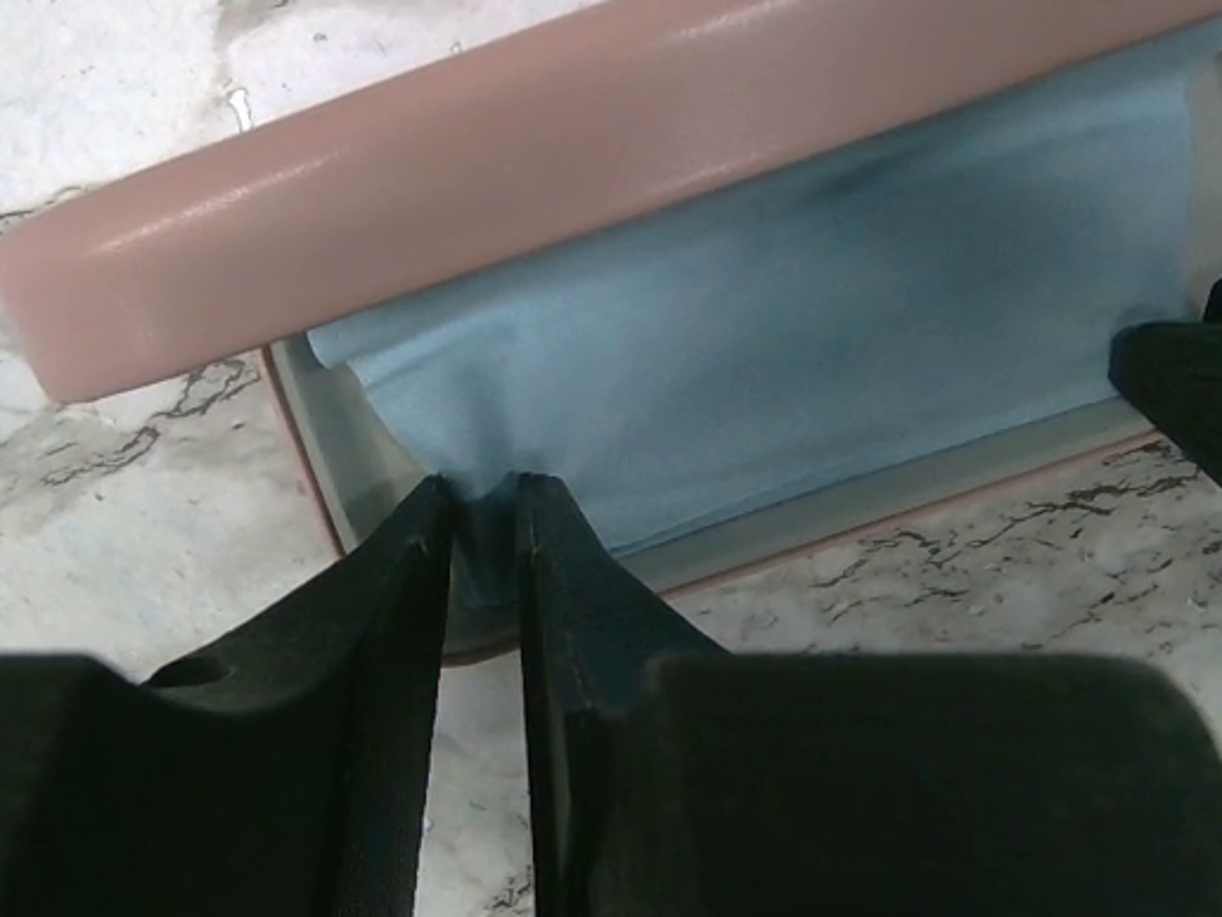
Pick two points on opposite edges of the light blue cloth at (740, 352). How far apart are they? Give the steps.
Actual span: about 12.6 cm
Opposite edges: (423, 462), (1187, 199)
Span in pixels = sqrt((1187 - 423)^2 + (462 - 199)^2) = 808 px
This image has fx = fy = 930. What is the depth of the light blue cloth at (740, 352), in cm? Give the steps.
Depth = focal length * actual span / span in pixels = 930 * 12.6 / 808 = 14.5 cm
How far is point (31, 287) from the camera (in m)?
0.105
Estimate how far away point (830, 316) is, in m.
0.145
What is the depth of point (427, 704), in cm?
11.1
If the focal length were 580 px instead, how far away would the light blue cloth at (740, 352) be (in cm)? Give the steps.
Depth = focal length * actual span / span in pixels = 580 * 12.6 / 808 = 9.0 cm
